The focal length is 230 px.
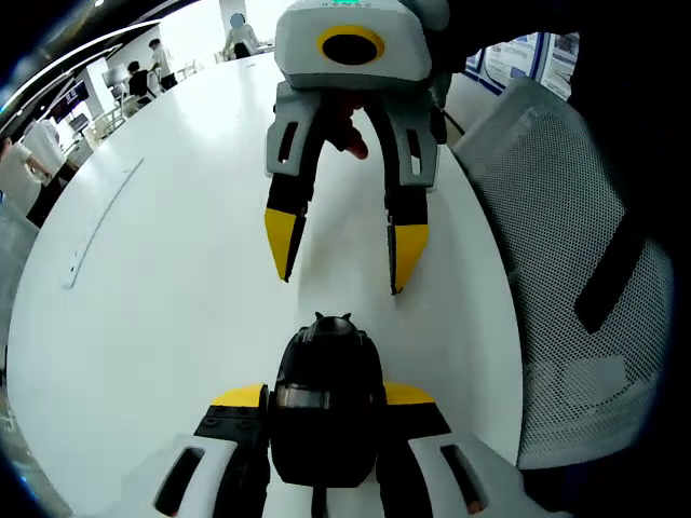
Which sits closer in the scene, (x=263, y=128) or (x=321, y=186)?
(x=321, y=186)

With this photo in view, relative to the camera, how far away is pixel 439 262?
0.192 metres

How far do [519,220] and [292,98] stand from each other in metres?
0.280

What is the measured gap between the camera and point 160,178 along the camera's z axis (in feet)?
0.909

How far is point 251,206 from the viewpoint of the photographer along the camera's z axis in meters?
0.227

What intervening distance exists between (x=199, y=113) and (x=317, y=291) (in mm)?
600

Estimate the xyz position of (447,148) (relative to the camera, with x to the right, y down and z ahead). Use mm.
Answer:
(171, -191, 283)

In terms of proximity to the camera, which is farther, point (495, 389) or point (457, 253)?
point (457, 253)

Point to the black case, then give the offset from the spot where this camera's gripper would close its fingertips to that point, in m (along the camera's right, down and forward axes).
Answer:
(324, 405), offset (-0.008, -0.013, -0.046)

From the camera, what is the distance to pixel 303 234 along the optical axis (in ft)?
0.680

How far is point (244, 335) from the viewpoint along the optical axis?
0.166 m

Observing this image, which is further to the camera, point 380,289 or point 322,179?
point 322,179

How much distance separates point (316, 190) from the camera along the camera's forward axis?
0.768 feet

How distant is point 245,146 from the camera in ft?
0.953

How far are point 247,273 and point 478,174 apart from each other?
1.081 feet

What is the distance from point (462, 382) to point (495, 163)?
0.929 feet

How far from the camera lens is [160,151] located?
1.091 feet

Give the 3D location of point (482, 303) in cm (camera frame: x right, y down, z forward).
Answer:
(13.0, 2.7, 17.2)
